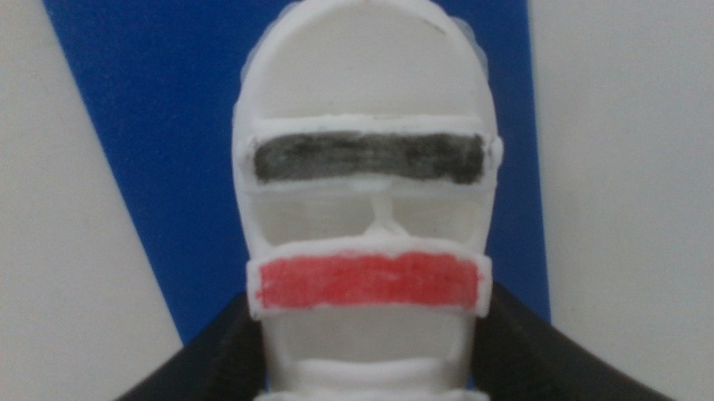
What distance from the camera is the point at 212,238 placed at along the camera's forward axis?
0.451 feet

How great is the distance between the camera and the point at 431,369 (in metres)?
0.092

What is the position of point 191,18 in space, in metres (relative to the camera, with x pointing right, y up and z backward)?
(-0.037, 0.041, -0.115)

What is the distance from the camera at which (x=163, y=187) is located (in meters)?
0.130

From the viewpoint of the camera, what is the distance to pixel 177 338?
145mm

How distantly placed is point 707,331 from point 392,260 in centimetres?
15.8

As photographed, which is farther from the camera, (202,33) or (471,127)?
(202,33)

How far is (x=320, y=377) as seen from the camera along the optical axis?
0.298 feet

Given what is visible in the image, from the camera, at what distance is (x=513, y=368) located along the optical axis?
0.314ft

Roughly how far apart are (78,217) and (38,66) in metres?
0.037

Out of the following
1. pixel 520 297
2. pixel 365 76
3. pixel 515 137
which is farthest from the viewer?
pixel 520 297

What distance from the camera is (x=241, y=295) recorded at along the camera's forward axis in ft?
0.388

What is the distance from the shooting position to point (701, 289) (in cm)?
17.2

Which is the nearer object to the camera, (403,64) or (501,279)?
(403,64)

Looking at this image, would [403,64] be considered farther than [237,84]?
No

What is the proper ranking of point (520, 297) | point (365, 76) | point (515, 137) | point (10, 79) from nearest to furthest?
point (365, 76) → point (10, 79) → point (515, 137) → point (520, 297)

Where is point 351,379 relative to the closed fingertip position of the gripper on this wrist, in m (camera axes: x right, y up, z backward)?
(-0.005, -0.001, 0.029)

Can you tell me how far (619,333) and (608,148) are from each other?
0.072 metres

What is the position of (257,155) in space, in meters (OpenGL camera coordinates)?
(-0.018, 0.008, -0.089)

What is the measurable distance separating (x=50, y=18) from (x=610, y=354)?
0.193m

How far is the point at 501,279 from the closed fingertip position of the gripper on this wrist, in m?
0.055

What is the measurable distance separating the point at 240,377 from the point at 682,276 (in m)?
0.148

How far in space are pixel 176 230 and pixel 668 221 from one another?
0.145m

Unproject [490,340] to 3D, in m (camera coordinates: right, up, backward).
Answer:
(0.028, -0.030, -0.108)

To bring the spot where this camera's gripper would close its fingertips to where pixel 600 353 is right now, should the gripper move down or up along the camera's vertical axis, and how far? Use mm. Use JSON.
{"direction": "down", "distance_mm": 22}

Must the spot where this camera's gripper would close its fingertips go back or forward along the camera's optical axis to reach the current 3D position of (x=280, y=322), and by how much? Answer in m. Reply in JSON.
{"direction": "back", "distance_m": 0.028}

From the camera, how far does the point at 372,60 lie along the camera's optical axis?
0.298 feet
